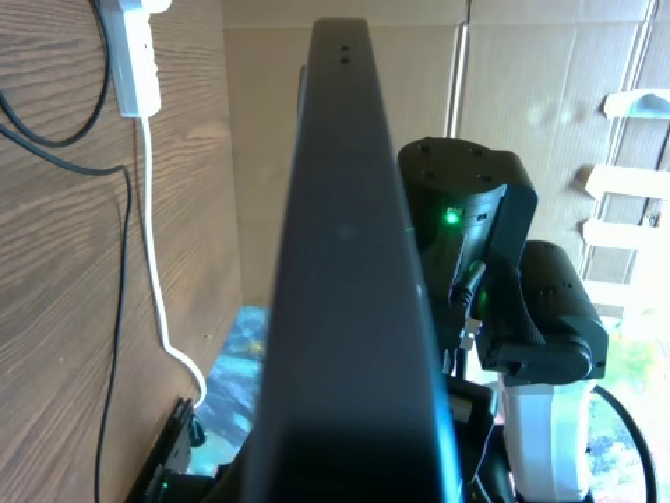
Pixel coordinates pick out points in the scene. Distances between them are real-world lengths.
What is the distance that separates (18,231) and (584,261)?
3.358 feet

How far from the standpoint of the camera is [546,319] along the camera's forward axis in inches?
10.45

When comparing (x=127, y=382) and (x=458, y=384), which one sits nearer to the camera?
(x=458, y=384)

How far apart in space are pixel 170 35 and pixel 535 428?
61.6 centimetres

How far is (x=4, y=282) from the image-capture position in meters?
0.313

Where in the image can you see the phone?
[344, 281]

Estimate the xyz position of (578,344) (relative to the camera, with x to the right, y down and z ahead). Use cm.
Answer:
(13.7, 5.3, 26.6)

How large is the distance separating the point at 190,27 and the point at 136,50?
10.03 inches

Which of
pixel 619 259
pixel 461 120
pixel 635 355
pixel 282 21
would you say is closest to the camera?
pixel 282 21

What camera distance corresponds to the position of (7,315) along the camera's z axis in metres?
0.317

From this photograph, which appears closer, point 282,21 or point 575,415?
point 575,415

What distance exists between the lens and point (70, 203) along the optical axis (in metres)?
0.388

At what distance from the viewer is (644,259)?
3.270 ft

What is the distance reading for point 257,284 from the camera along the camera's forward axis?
1.055 metres

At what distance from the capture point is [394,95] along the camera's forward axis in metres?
0.883

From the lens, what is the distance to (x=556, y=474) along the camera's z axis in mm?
353

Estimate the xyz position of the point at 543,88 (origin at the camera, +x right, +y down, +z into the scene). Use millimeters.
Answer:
(388, -304, 874)

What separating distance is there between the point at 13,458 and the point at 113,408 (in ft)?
0.488
